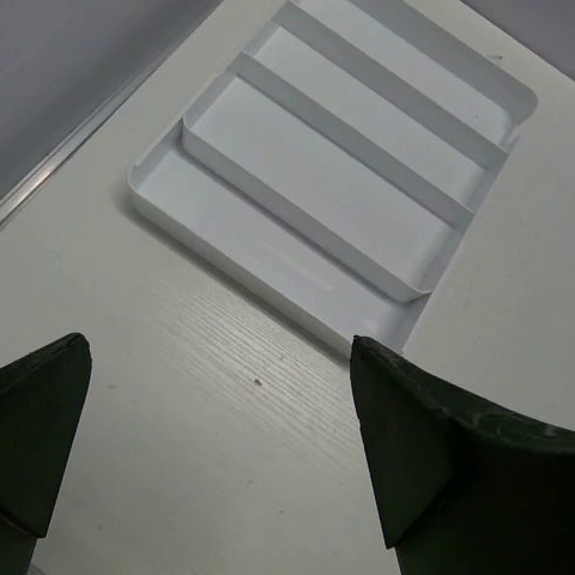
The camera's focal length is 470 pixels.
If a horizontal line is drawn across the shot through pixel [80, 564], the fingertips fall above it.
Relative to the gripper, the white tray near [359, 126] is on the right.
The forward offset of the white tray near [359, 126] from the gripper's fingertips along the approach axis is 13.6 in.
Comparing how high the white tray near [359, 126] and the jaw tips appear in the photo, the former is higher.
